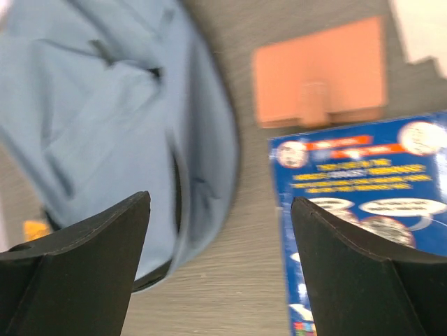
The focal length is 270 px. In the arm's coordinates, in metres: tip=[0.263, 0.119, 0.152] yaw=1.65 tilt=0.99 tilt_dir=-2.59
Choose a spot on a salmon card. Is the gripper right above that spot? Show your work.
Salmon card: at (320, 70)
Going straight down, the gripper lands at: (292, 185)
Gap right in the picture ~ 0.021 m
Gap up in the picture ~ 0.097 m
Picture right, in the arm's axes = (cos(yaw), sin(yaw)) = (cos(1.65), sin(1.65)) = (-0.079, 0.997)
Picture up, in the arm's axes = (-sin(yaw), cos(yaw)) = (-0.997, -0.079)
Move = gap right * picture right + gap up * picture up = 0.021 * (-0.079, 0.997) + 0.097 * (-0.997, -0.079) = (-0.098, 0.013) m
Goal = tip + move = (0.263, 0.119) + (-0.098, 0.013) = (0.165, 0.132) m
Distance to move = sqrt((-0.098)**2 + 0.013**2) = 0.099 m
Lined up (within 0.02 m)? 0.099 >= 0.02, so no
